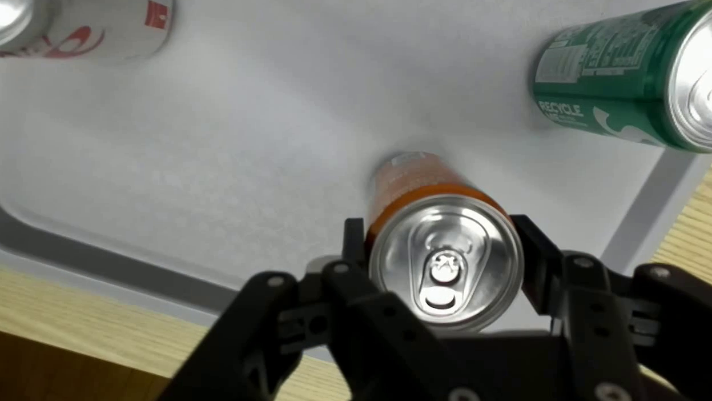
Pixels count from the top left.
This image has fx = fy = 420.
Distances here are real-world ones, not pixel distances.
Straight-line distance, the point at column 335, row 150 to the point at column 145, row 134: 10.8 centimetres.
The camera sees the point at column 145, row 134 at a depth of 23.7 centimetres.
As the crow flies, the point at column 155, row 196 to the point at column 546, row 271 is 21.5 centimetres.
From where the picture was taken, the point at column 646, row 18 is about 16.1 centimetres away.
